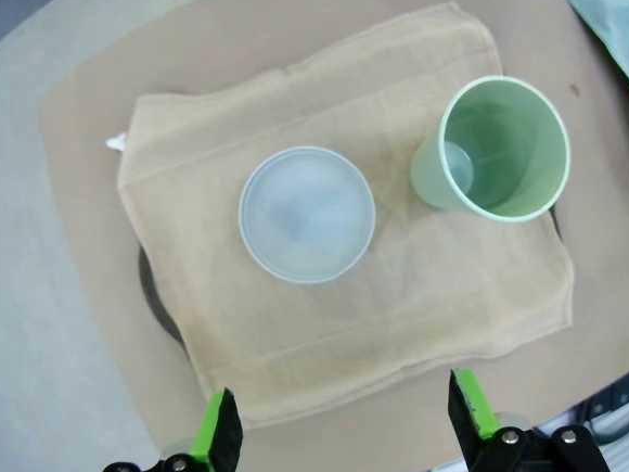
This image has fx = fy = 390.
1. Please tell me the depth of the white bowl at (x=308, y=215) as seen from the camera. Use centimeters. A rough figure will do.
35 cm
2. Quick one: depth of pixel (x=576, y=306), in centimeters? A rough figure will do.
41 cm
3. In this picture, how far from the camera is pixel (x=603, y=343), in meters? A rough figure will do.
0.41 m
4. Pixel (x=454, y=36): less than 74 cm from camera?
yes
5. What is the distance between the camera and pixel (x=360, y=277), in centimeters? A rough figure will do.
38 cm
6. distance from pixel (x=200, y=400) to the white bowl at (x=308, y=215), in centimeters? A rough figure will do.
23 cm
